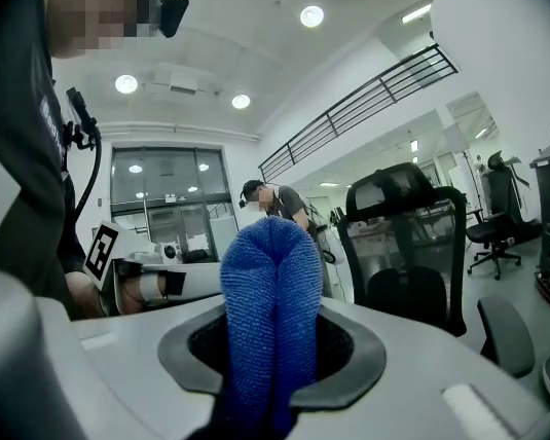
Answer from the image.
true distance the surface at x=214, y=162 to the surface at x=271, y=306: 19.0 ft.
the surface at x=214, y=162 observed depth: 16.6 ft.
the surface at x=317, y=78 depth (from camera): 10.9 ft.
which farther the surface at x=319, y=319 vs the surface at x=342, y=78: The surface at x=342, y=78.
